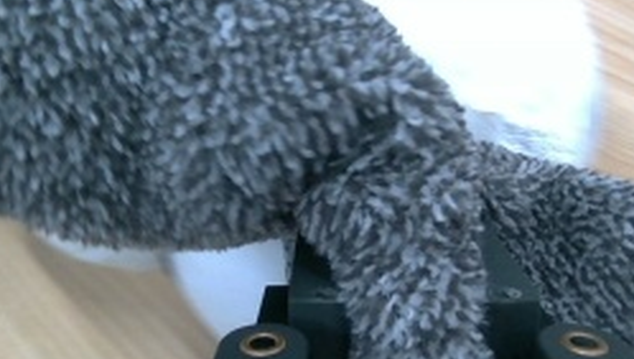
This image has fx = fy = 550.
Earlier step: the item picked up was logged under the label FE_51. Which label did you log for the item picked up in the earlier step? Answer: It was logged under the label FE_51.
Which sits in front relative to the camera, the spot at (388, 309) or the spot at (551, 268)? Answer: The spot at (388, 309)
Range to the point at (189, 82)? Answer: 0.09 meters
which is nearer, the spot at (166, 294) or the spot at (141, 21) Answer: The spot at (141, 21)
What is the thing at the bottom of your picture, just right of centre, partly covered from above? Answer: Your black gripper, with brass-coloured fittings
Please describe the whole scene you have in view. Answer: A fuzzy, speckled grey item stretches across the view from the left to the right edge, with part of it hanging down over my black gripper. Behind it is something smooth and white, brightly lit at the upper right. A light wood-look surface shows at the lower left and along the right side.
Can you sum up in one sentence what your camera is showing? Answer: A fuzzy grey item fills much of the view in front of my black gripper, with something white and a light wood-look surface behind it.
